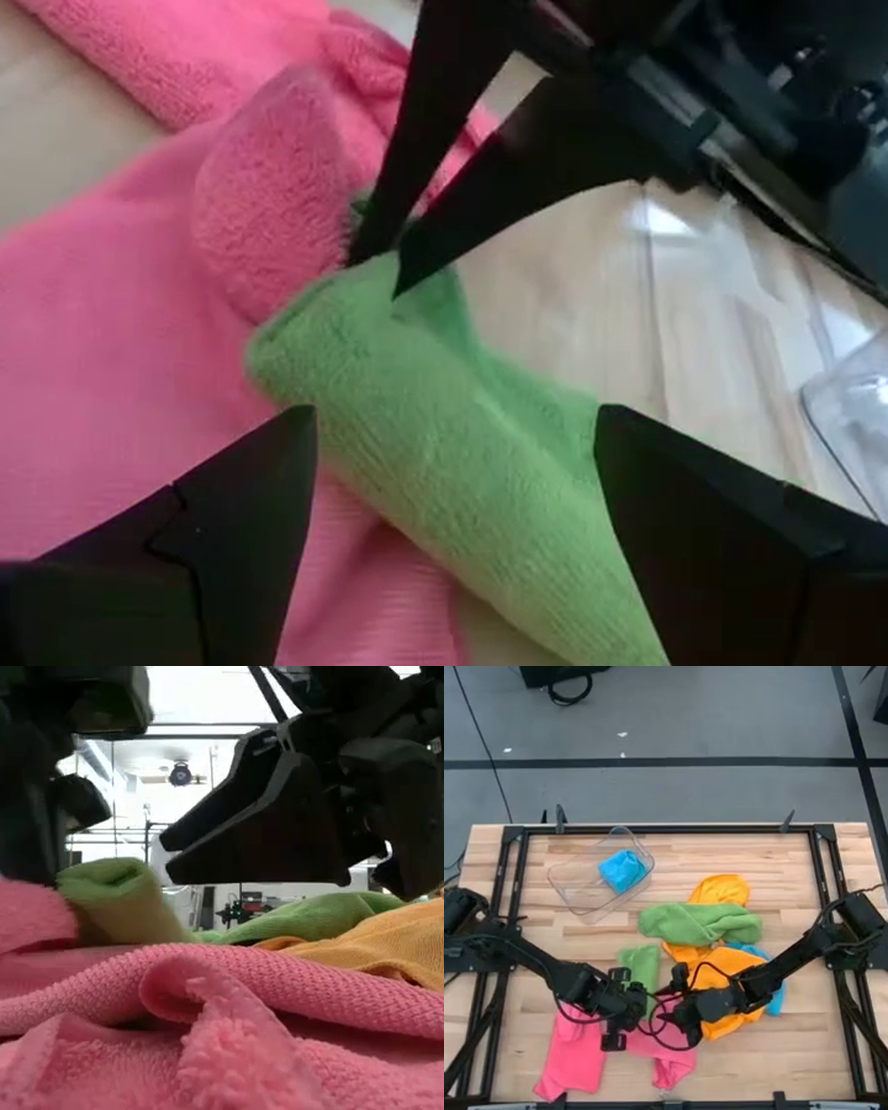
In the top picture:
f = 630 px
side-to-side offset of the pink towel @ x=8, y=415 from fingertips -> 9.4 cm left
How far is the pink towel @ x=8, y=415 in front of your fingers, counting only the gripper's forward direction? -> 2.0 cm
